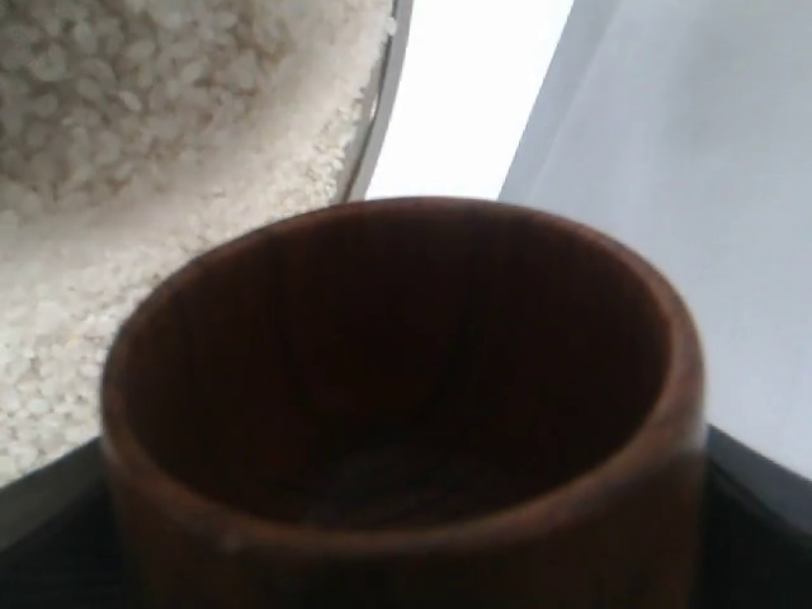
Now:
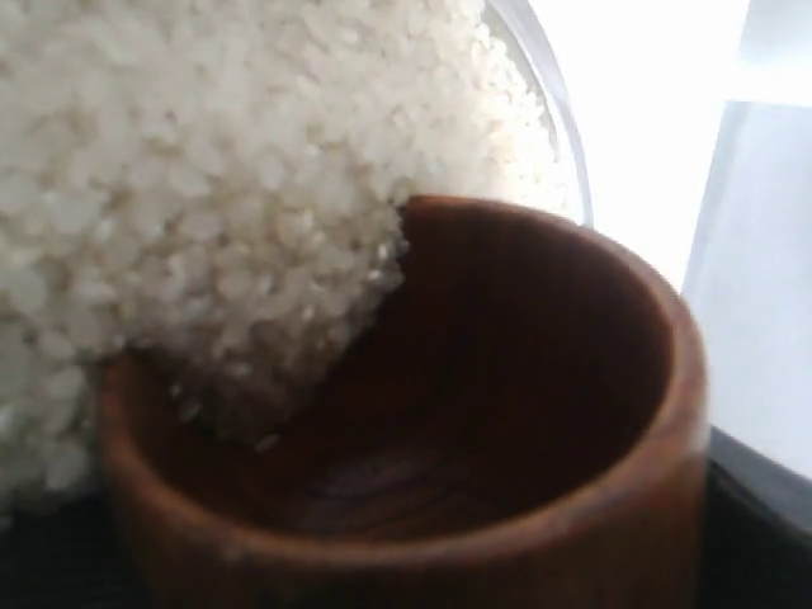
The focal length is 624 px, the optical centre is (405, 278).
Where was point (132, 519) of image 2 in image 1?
on the gripper
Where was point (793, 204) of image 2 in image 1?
[657, 46]
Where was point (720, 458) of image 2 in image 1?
on the gripper
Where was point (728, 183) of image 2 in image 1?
[602, 17]
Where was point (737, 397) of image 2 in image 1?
hidden
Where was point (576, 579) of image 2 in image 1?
on the gripper
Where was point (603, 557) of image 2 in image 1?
on the gripper
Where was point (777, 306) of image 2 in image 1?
[620, 148]
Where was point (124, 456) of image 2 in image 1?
on the gripper
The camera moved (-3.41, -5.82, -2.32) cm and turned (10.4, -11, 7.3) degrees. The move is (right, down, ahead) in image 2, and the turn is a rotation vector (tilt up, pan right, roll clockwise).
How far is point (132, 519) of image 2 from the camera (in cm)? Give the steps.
In image 1: it moves with the camera, so can't triangulate
Estimated depth ≈ 6.8 cm
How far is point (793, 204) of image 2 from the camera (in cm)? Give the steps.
In image 1: (657, 46)
Lens distortion: small
With the camera's turn undone = (657, 46) rotated by (-10.4, 11, -7.3) degrees = (763, 114)
Disparity in y = 114 - 204 = -90 px
Pixels from centre = 114 - 278 = -164 px
Depth = (focal length × move down - pixels from centre × move ahead) / disparity = (624 × (-5.82) - (-164) × (-2.32)) / (-90) = (-3631.68 - 380.48) / (-90) = -4012.16 / (-90) = 44.6 cm
